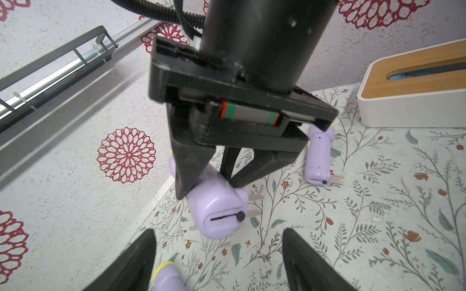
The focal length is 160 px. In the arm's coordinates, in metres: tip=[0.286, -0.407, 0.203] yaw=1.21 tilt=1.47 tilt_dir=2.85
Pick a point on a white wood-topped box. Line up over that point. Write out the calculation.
White wood-topped box: at (413, 95)
Spot straight below the gripper: below the image
Offset right in the image ≈ 0.244 m
Offset up in the image ≈ 0.182 m
Image right, in the arm's axes = (cos(yaw), sin(yaw)) = (cos(1.21), sin(1.21)) = (0.353, 0.936)
Image up, in the arm's axes = (-sin(yaw), cos(yaw)) = (-0.936, 0.353)
Move = offset right × image right + offset up × image up = 0.244 × (0.353, 0.936) + 0.182 × (-0.936, 0.353) = (-0.084, 0.293) m
Target = tip + move = (0.286, -0.407) + (-0.084, 0.293) = (0.202, -0.114) m
Distance to move = √((-0.084)² + 0.293²) = 0.305 m
Lined up before moving (within 0.02 m)? 0.305 ≥ 0.02, so no
